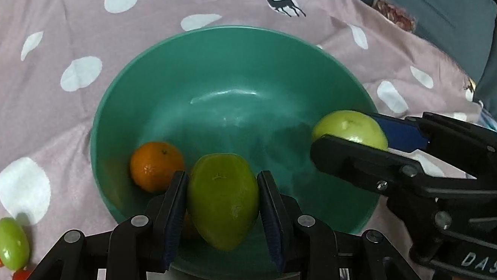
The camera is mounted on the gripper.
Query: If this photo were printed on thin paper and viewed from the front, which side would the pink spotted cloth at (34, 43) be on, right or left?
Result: left
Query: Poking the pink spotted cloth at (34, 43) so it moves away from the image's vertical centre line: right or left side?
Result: right
